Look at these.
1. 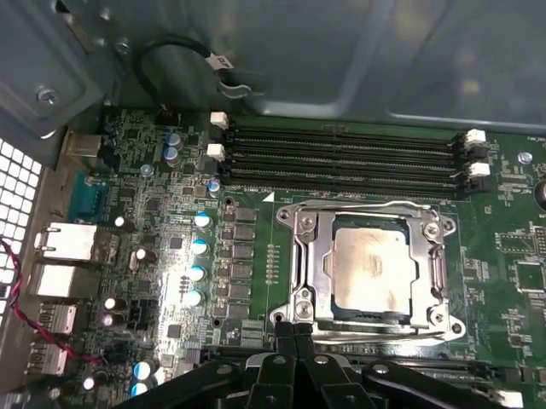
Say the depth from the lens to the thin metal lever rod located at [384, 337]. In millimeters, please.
174

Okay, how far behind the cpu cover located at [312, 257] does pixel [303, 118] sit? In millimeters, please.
29

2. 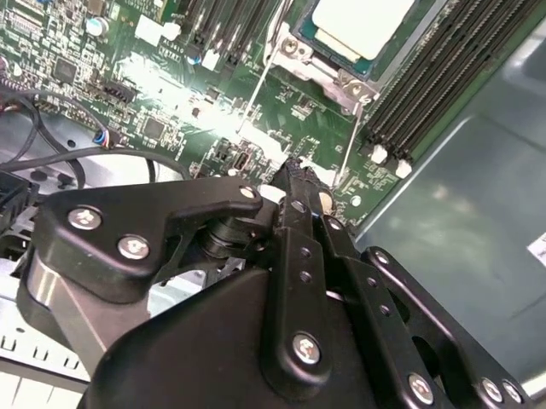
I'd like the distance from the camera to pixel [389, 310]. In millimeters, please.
86

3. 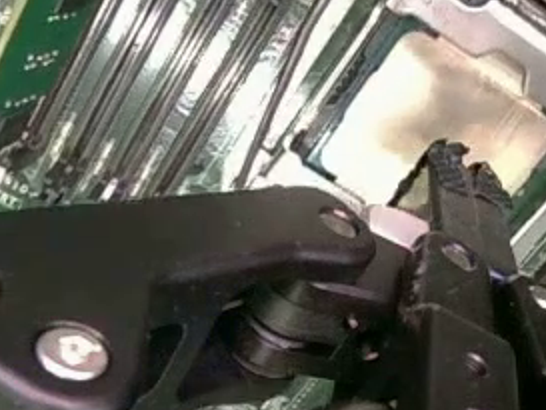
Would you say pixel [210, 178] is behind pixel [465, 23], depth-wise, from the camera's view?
Yes.

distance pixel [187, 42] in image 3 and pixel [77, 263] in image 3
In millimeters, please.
104

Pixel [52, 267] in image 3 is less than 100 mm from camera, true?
Yes.

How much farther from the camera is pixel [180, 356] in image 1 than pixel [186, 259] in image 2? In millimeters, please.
69

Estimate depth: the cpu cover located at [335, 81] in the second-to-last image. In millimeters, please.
195

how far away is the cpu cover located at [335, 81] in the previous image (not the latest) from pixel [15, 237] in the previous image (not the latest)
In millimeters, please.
213

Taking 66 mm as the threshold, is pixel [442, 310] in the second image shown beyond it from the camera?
Yes.

